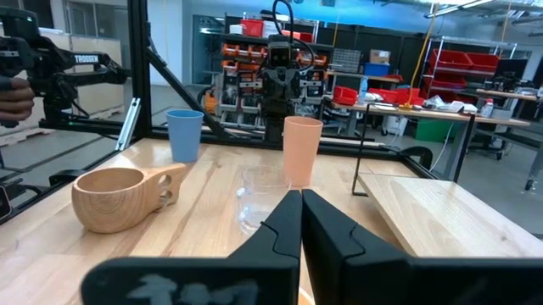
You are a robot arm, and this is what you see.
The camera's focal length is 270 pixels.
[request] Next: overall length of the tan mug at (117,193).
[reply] about 13.9cm
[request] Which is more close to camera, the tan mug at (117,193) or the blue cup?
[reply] the tan mug
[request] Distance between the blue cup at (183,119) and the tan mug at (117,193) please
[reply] about 26.0cm
